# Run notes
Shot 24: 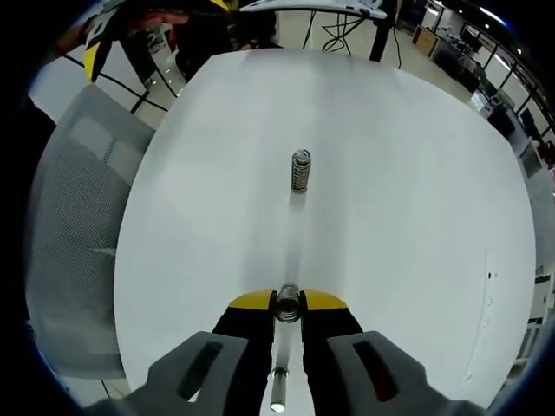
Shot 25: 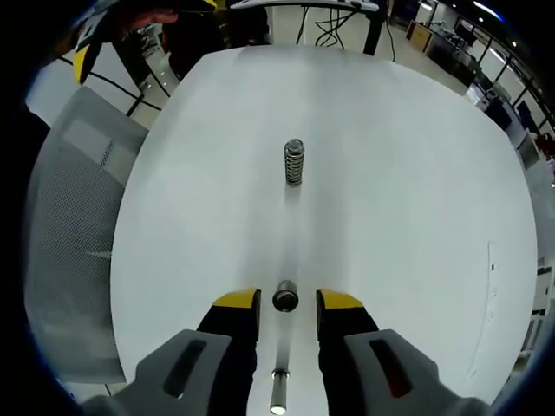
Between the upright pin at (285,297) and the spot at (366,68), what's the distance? 41.4 cm
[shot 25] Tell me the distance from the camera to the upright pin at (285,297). 9.8 cm
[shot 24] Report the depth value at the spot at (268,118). 22.2 cm
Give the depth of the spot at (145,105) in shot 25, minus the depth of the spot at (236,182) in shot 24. 118.4 cm
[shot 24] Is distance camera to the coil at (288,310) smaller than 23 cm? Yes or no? yes
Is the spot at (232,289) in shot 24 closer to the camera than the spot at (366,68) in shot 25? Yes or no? yes
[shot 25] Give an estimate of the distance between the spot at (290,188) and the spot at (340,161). 6.4 cm
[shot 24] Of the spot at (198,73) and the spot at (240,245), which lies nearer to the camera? the spot at (240,245)
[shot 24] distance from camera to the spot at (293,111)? 22.6 cm
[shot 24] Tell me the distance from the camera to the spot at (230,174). 19.6 cm
